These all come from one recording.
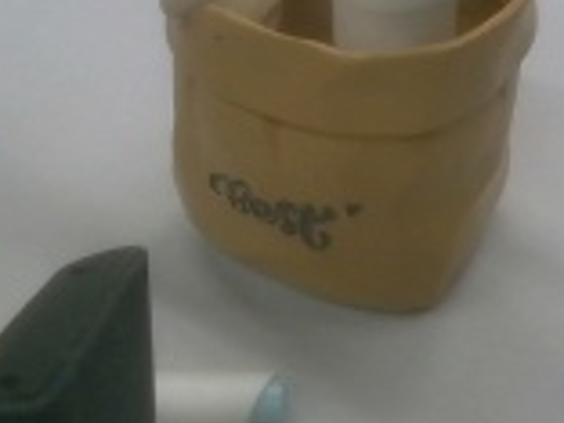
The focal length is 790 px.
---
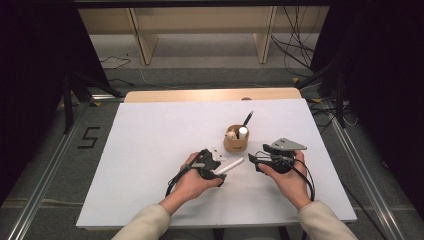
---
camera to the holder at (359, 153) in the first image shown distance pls 15.4 cm
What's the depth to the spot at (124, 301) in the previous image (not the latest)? 8.7 cm
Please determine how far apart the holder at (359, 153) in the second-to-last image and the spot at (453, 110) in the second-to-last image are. 2.0 cm
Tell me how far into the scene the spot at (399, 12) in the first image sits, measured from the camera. 14.2 cm
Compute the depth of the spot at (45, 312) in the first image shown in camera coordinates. 8.2 cm
